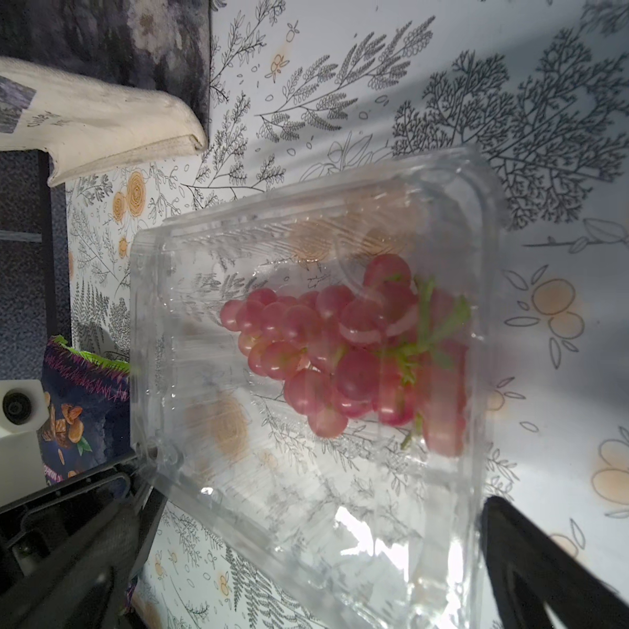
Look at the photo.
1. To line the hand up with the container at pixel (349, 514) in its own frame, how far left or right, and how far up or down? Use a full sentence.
In the gripper's frame, pointing the fingers straight at the container at pixel (349, 514) calls for a shift of 0.9 in right and 3.3 in down.
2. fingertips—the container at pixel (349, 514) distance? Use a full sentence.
The separation between the fingertips and the container at pixel (349, 514) measures 4.2 in.
